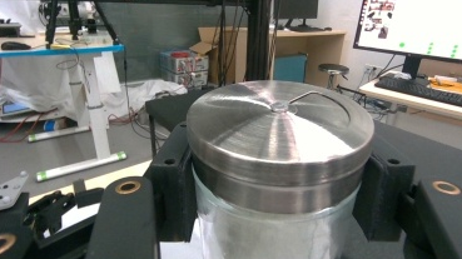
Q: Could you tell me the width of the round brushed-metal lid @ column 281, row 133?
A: 4.7 centimeters or so.
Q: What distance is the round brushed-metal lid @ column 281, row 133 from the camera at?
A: Close to 7.3 centimeters.
